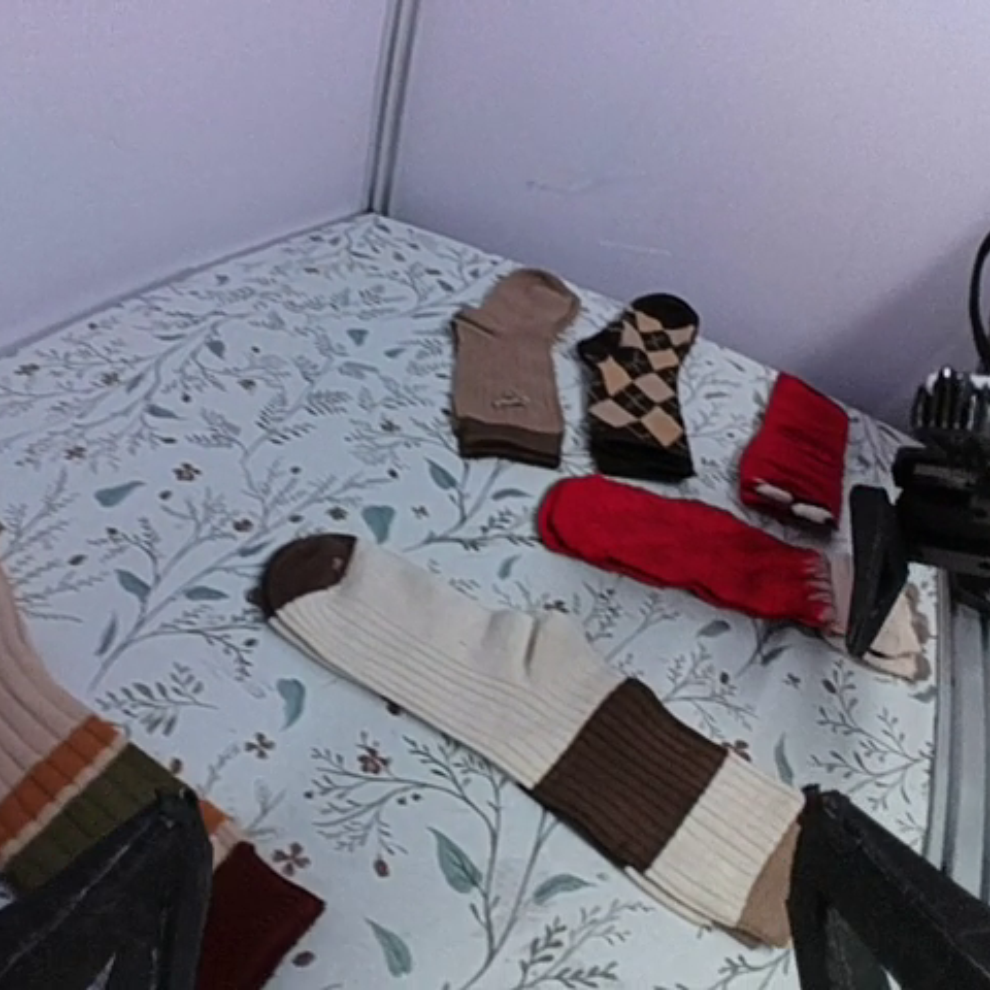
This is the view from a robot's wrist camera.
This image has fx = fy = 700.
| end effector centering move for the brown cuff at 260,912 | Left by 8.6 centimeters and down by 14.5 centimeters. |
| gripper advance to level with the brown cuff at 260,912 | 6.4 centimeters. |
